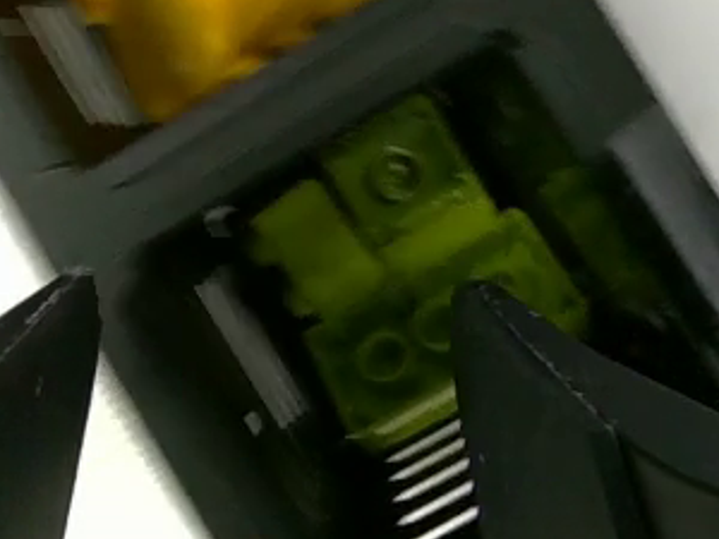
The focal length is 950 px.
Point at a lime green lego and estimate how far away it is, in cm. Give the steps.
Pixel: (377, 259)
Endpoints: (306, 333), (498, 211)
Span in pixels = sqrt((498 - 306)**2 + (333 - 211)**2) = 227 px
True span ~ 5.8 cm
Distance = focal length * true span / span in pixels = 950 * 5.8 / 227 = 24.3 cm
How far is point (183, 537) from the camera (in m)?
0.29
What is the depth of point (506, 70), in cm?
16.2
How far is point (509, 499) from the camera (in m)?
0.11
